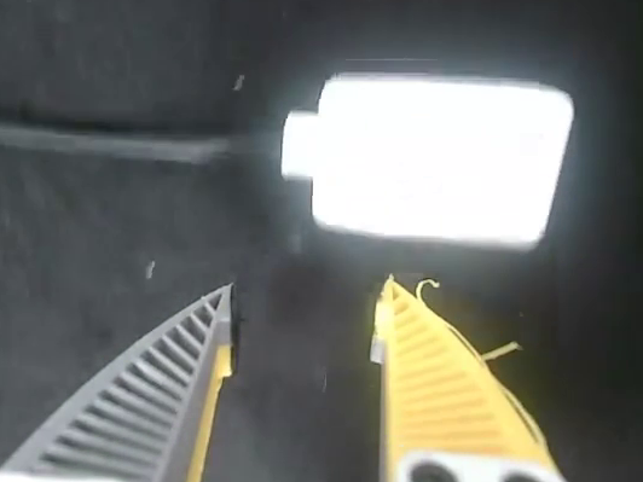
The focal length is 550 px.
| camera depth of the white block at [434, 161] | 0.11 m |
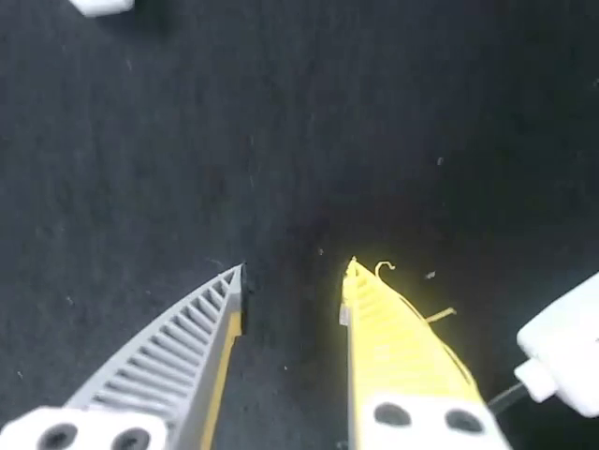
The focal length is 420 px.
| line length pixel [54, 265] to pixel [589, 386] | 0.18 m |
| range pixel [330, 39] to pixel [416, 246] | 0.08 m |
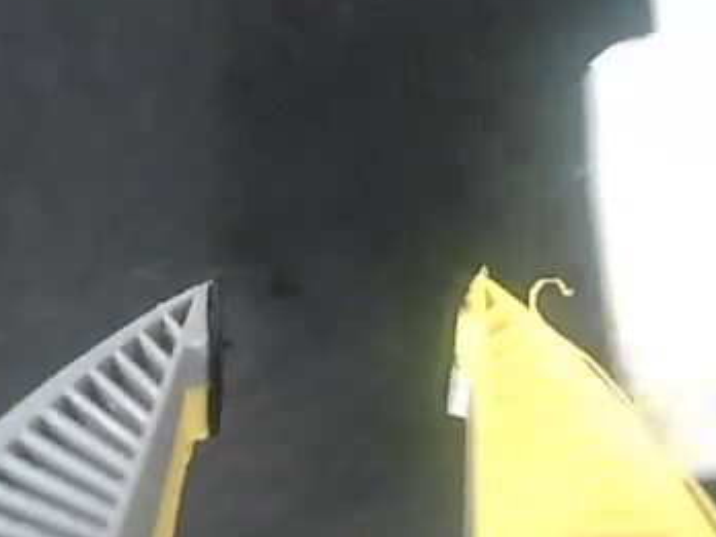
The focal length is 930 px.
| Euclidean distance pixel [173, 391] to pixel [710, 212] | 0.06 m |
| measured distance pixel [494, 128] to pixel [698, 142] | 0.03 m |
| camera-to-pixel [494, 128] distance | 0.12 m |
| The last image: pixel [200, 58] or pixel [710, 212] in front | Pixel [710, 212] |
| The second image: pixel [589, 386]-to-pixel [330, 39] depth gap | 0.04 m |
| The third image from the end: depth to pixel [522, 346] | 0.15 m |
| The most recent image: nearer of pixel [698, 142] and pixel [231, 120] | Pixel [698, 142] |
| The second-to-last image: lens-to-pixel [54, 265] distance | 0.16 m |
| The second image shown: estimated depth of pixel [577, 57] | 0.15 m |
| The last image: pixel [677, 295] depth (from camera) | 0.10 m |
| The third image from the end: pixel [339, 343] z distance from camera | 0.15 m |
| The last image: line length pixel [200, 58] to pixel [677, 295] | 0.07 m |
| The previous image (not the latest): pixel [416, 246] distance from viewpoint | 0.15 m |
